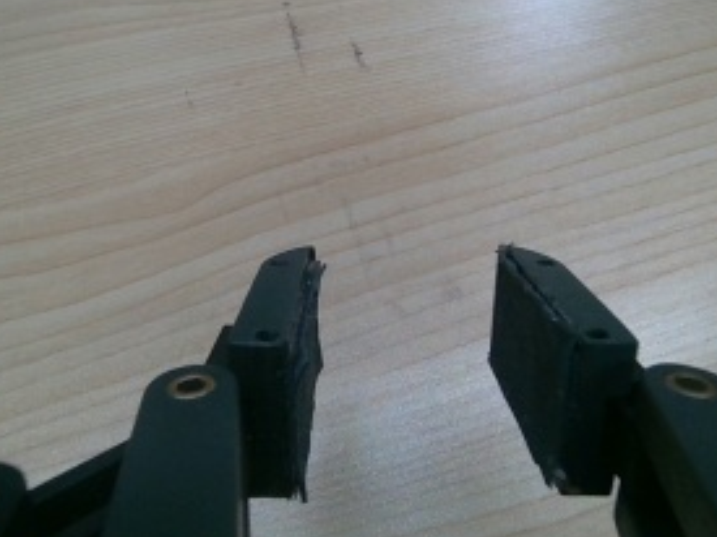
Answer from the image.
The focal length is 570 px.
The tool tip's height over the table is 4.6 centimeters.
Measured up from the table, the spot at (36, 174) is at 0.0 centimeters.
